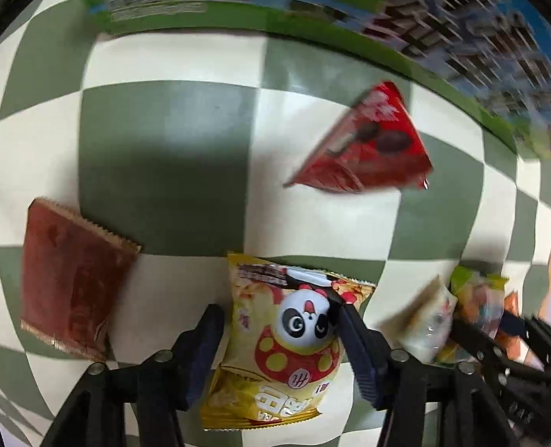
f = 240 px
**Question:** How far is the spot at pixel 449,299 to the spot at pixel 155,173 in inches? Answer in a sentence.
**Answer:** The direct distance between the spot at pixel 449,299 and the spot at pixel 155,173 works out to 7.0 in.

**Question:** Distance of the red triangular packet near 368,147 from the lens in inches? Answer in a sentence.
**Answer:** The range from the camera to the red triangular packet near 368,147 is 3.7 in.

**Question:** How far apart, point to point, are the red triangular packet near 368,147 and the yellow panda snack bag near 286,352 in inches? Answer in a sentence.
**Answer:** A string stretched from the red triangular packet near 368,147 to the yellow panda snack bag near 286,352 would measure 3.6 in.

**Question:** The yellow panda snack bag near 286,352 is how far from the camera in inches? Answer in a sentence.
**Answer:** The yellow panda snack bag near 286,352 has a depth from the camera of 3.5 in.

**Question:** Checking: how far is the spot at pixel 177,159 from my camera right now in inches? Answer in a sentence.
**Answer:** The camera is separated from the spot at pixel 177,159 by 3.4 in.

**Question:** Please report the distance between the lens and the spot at pixel 324,148. [inches] Answer in a sentence.
**Answer:** Relative to the camera, the spot at pixel 324,148 sits at a depth of 3.7 in.

**Question:** please estimate depth for the spot at pixel 326,362
[inches] Answer in a sentence.
**Answer:** The depth of the spot at pixel 326,362 is 3.7 in.

**Question:** Depth check: is the spot at pixel 449,299 in front of the spot at pixel 280,123 from the camera's point of view? Yes or no?
**Answer:** No

